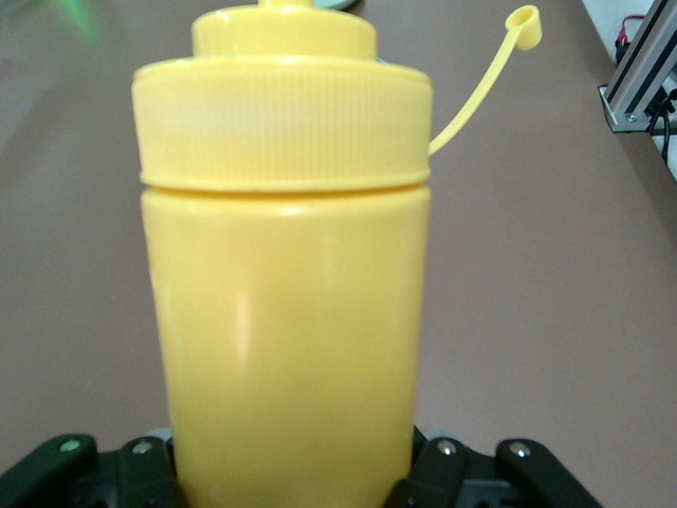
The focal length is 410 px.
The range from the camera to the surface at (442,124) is 0.538 meters.
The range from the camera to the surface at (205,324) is 0.071 meters.
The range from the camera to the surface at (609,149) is 0.493 meters.
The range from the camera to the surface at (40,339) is 0.413 meters.
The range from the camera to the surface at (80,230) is 0.488 meters.
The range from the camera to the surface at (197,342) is 0.073 meters.
